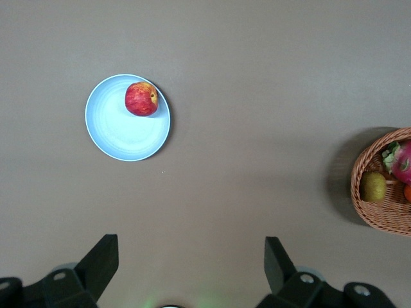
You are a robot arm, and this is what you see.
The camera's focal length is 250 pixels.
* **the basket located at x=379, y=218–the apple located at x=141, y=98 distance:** 61 centimetres
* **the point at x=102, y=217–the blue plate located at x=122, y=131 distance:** 24 centimetres
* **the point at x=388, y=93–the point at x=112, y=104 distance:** 64 centimetres
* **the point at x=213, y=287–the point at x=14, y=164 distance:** 61 centimetres
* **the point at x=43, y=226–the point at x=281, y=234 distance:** 63 centimetres
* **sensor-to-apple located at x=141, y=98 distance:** 51 centimetres
